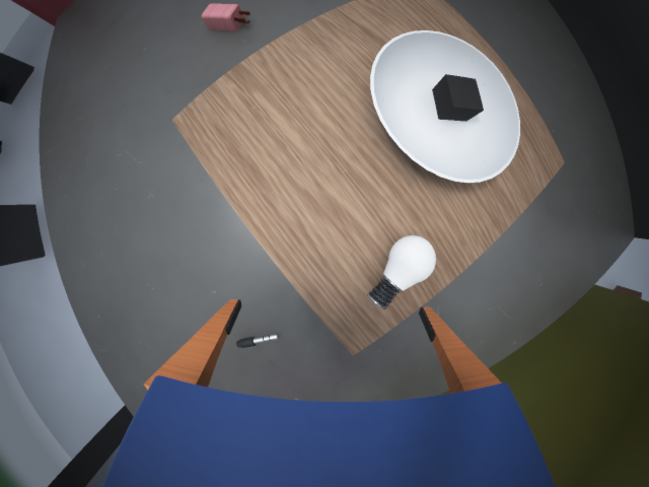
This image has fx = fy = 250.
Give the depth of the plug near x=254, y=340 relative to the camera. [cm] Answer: That's 26.7 cm.
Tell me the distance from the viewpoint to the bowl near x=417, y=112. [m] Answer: 0.243 m or so.
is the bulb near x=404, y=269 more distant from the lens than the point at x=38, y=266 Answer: No.
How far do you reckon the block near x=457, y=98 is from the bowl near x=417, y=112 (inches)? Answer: 2.0 in or so.
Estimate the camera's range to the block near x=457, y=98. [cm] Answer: It's 20.3 cm away.
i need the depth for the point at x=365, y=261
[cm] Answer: Around 26.5 cm.
